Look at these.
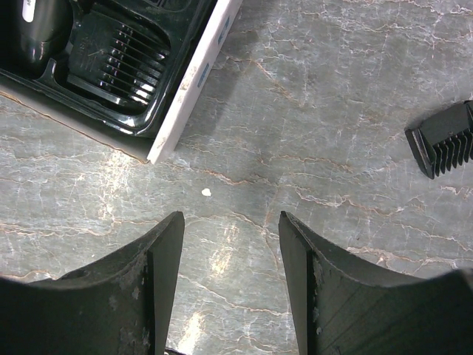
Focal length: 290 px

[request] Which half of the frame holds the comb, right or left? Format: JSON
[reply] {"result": "right"}
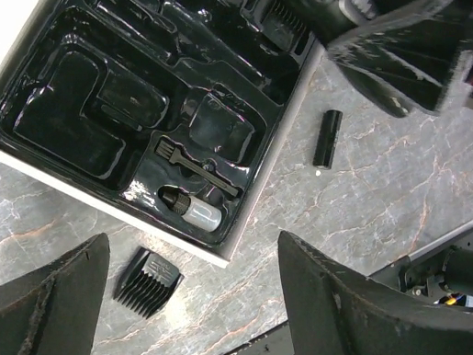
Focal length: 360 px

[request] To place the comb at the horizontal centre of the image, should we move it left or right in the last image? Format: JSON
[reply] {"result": "right"}
